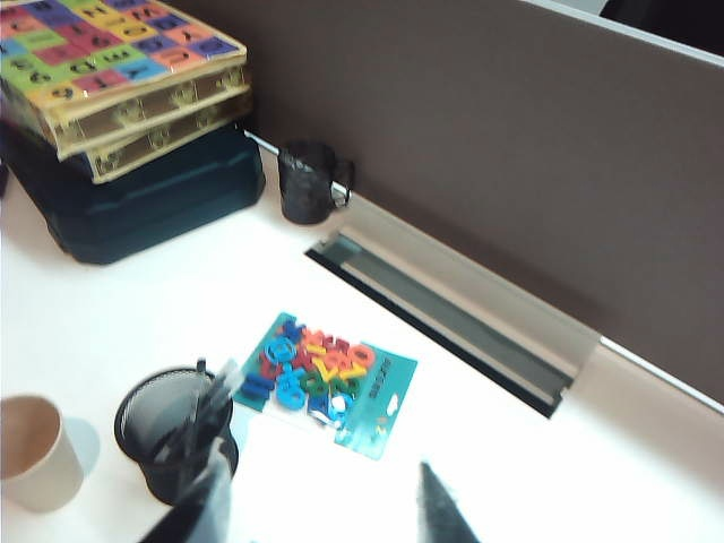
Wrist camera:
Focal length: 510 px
How far would my fingertips travel in a straight line to get to the paper cup seen at (41, 470)? Reply in plain English. Answer: It measures 395 millimetres.
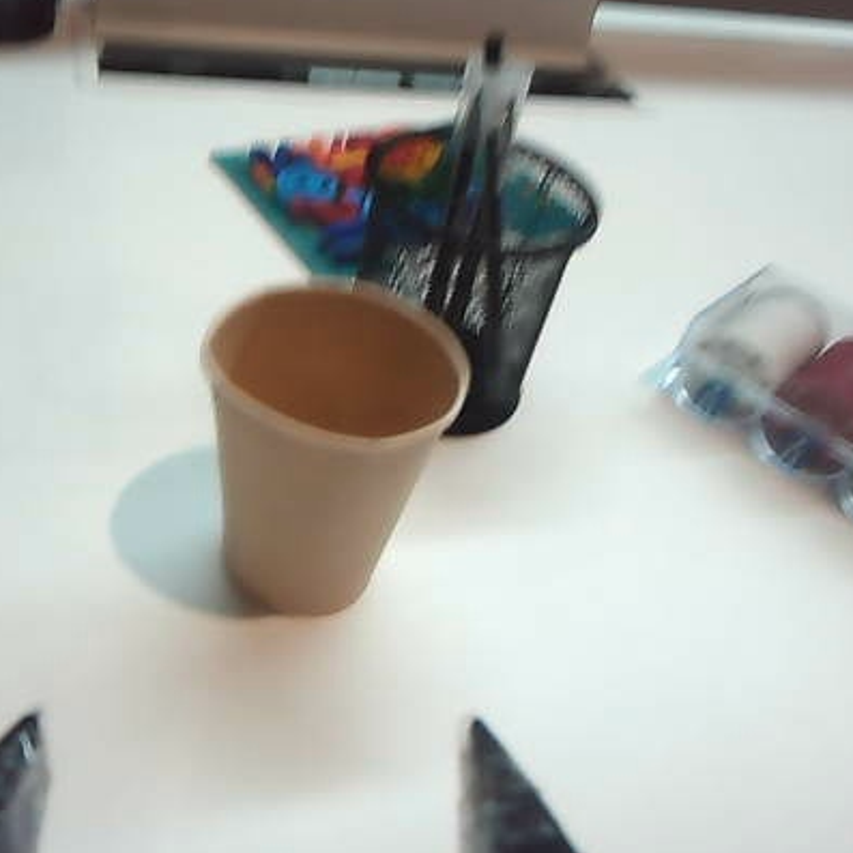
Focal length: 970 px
How far would my fingertips travel in a straight line to get to the beige paper cup? Reply in plain English. Answer: It measures 232 millimetres.
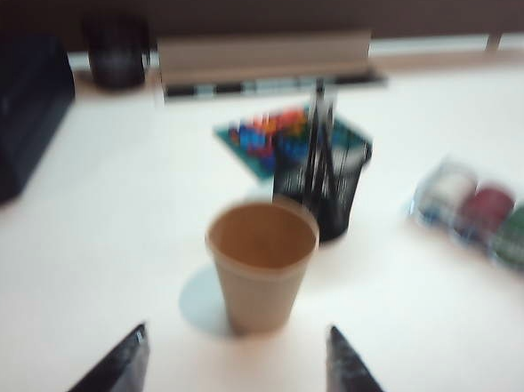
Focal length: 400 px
How far would my fingertips travel in a straight line to get to the beige paper cup? Reply in plain English. Answer: It measures 228 millimetres.
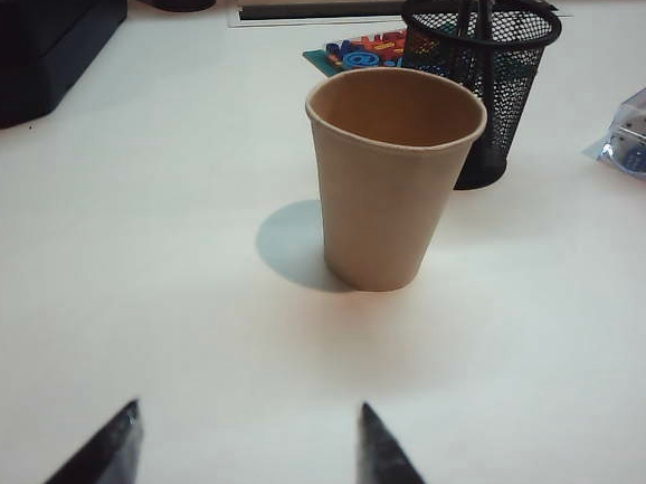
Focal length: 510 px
How far would my fingertips travel in a straight line to get to the beige paper cup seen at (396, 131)? Reply in plain English. Answer: It measures 196 millimetres.
